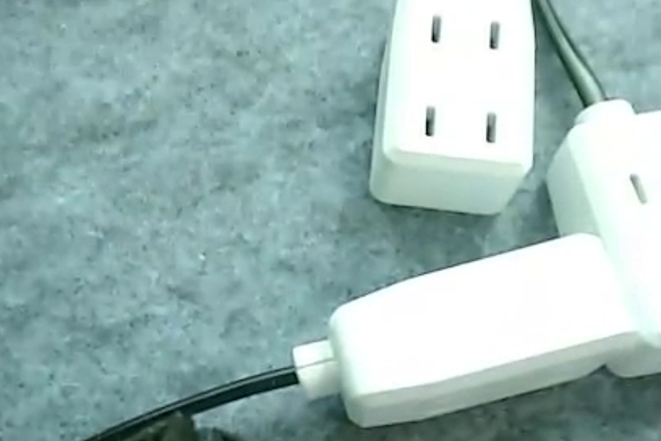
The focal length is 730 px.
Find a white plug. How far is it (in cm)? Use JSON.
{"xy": [454, 130], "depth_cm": 14.3}
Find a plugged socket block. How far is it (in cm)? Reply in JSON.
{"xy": [648, 180], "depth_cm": 13.8}
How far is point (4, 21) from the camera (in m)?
0.18
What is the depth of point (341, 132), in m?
0.17
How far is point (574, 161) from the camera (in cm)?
14.5
